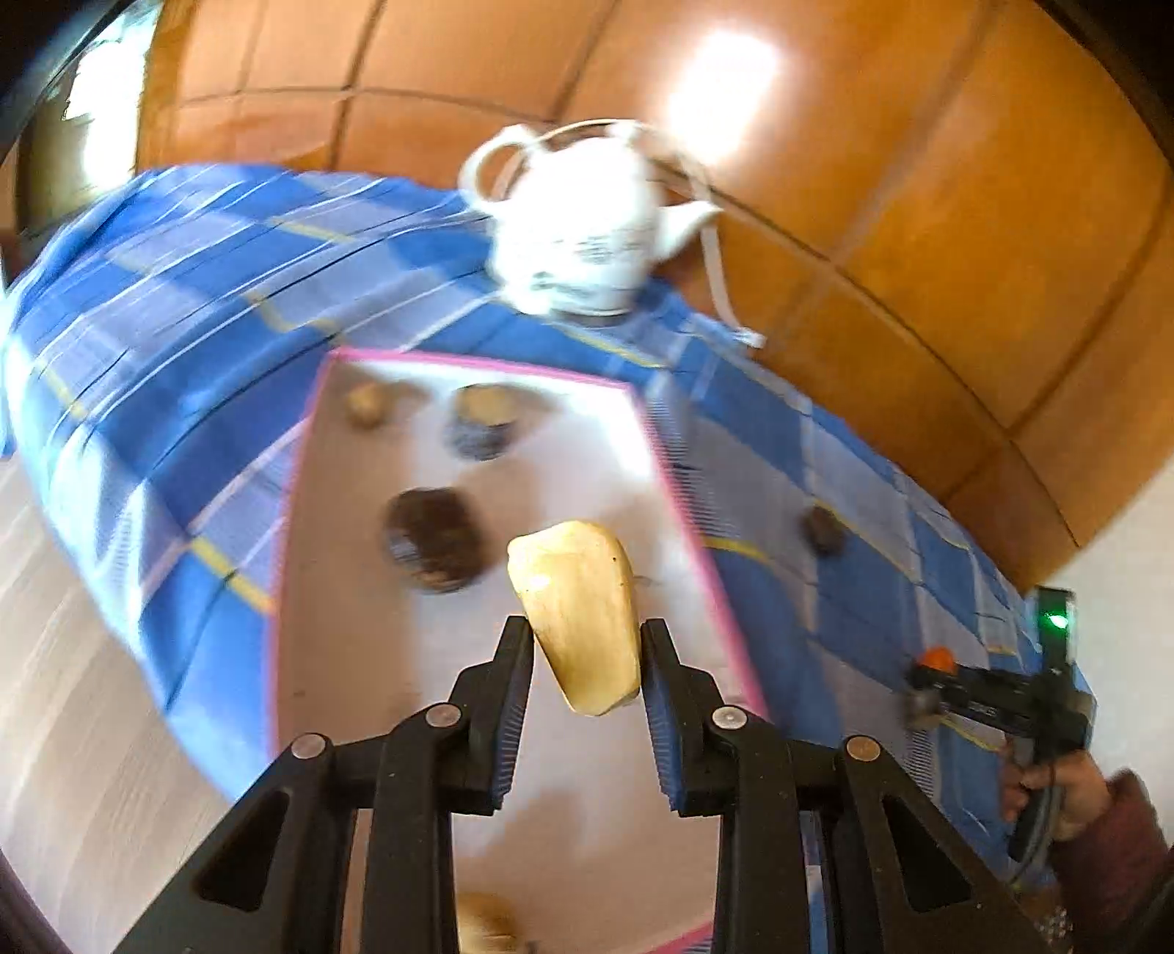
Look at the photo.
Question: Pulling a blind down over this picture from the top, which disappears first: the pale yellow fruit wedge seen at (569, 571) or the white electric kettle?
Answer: the white electric kettle

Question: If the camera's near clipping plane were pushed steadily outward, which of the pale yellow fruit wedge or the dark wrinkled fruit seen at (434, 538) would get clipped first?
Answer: the pale yellow fruit wedge

